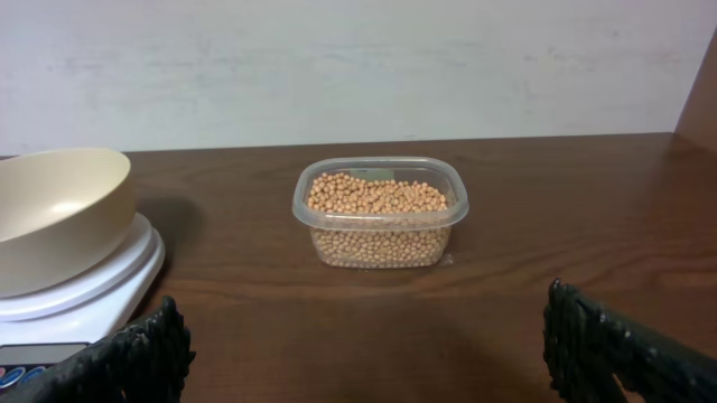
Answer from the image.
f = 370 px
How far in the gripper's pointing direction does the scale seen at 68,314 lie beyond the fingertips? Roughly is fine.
15cm

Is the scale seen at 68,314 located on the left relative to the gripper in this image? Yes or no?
yes

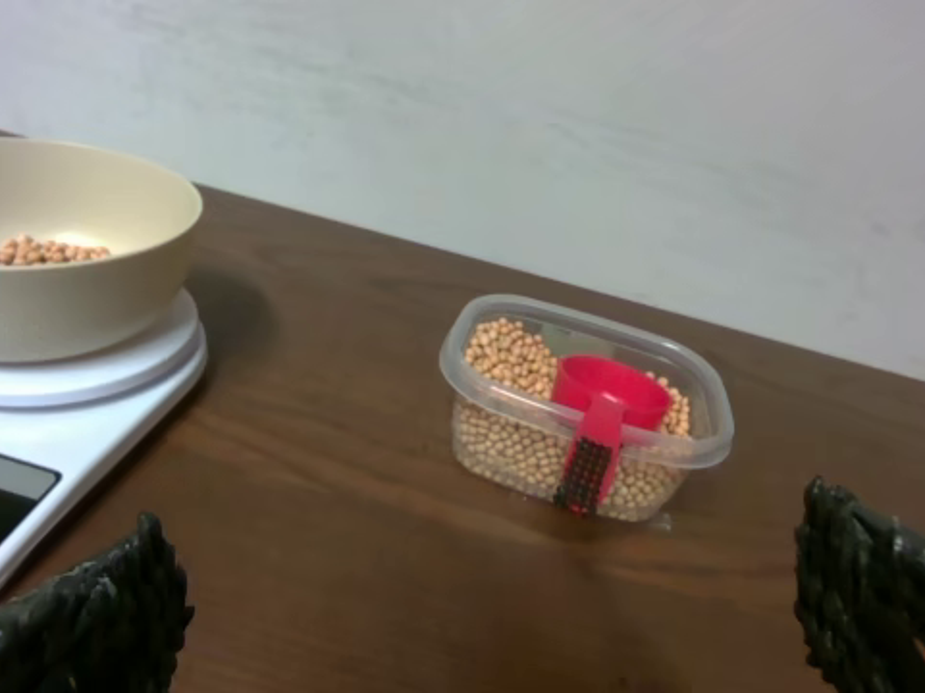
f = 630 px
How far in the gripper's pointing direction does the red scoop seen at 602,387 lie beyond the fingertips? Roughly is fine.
23cm

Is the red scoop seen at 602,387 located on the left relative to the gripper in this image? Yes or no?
no

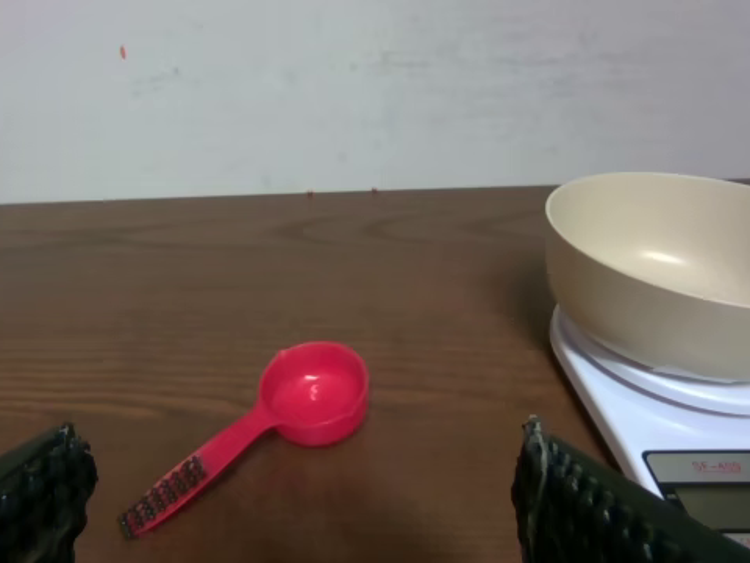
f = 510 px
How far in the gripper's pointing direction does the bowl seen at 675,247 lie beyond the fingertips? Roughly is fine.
26cm

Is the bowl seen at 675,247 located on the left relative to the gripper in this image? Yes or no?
no

